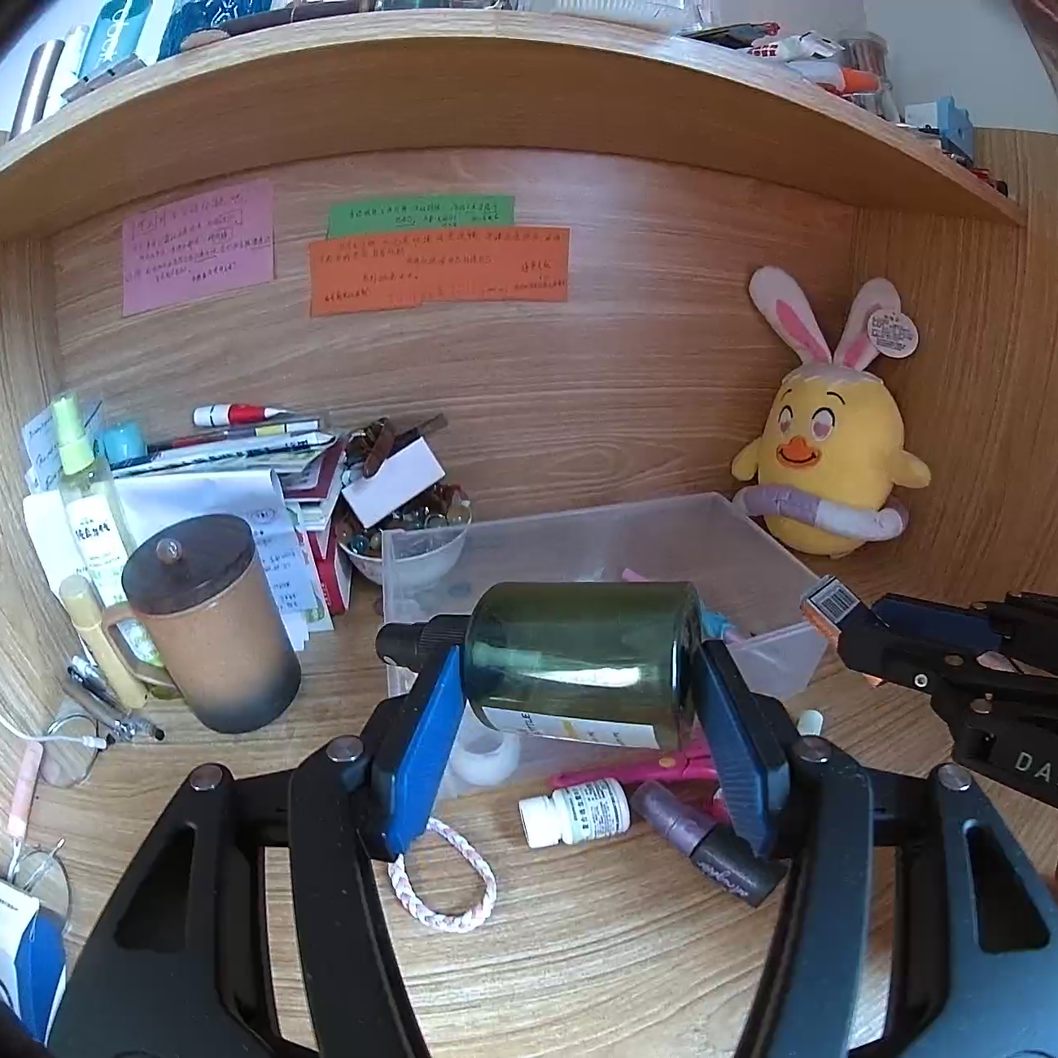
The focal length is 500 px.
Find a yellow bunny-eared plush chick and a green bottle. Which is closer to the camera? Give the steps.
Yellow bunny-eared plush chick: pixel (832, 439), depth ~ 38.6 cm
Green bottle: pixel (583, 662), depth ~ 10.9 cm
Compare the depths: 10.9 < 38.6
Closer: green bottle
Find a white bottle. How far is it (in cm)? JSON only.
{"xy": [592, 810], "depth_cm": 20.7}
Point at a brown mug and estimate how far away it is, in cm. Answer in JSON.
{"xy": [194, 585], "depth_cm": 19.5}
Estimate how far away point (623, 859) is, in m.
0.207
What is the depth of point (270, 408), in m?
0.330
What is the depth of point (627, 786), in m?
0.243
